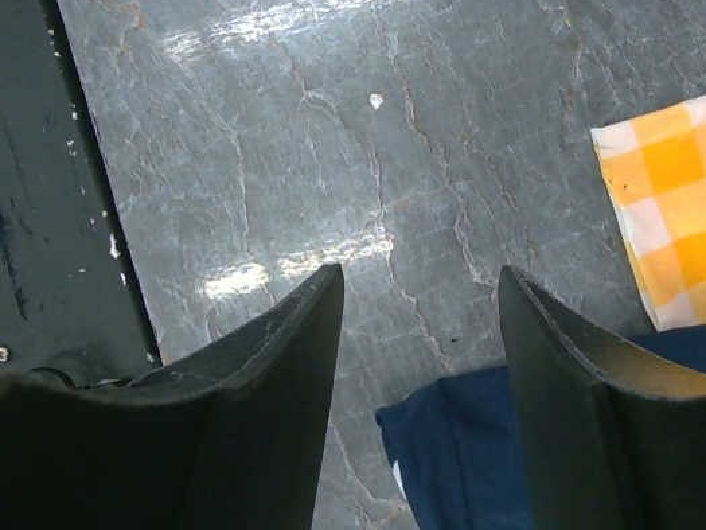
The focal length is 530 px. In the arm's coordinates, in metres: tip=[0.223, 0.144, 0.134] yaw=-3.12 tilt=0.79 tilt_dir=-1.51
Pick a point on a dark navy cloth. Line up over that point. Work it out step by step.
Dark navy cloth: pixel (452, 441)
Going straight down, the gripper lands at: (431, 229)
Offset right in the picture ≈ 0.011 m
Offset up in the picture ≈ -0.103 m
Picture right, in the arm's axes = (cos(yaw), sin(yaw)) = (cos(-3.12), sin(-3.12)) = (-1.000, -0.022)
Picture up, in the arm's axes = (-sin(yaw), cos(yaw)) = (0.022, -1.000)
Move = offset right × picture right + offset up × picture up = 0.011 × (-1.000, -0.022) + (-0.103) × (0.022, -1.000) = (-0.013, 0.103) m
Goal = tip + move = (0.223, 0.144) + (-0.013, 0.103) = (0.210, 0.247) m
Distance to move = √((-0.013)² + 0.103²) = 0.104 m
Lined up already (within 0.02 m)? 0.104 ≥ 0.02, so no
